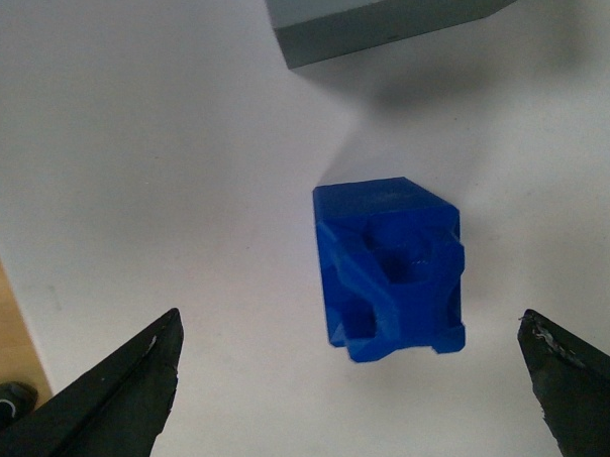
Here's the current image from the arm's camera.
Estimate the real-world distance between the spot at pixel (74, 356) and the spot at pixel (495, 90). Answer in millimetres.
247

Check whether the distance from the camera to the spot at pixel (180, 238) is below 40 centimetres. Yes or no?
Yes

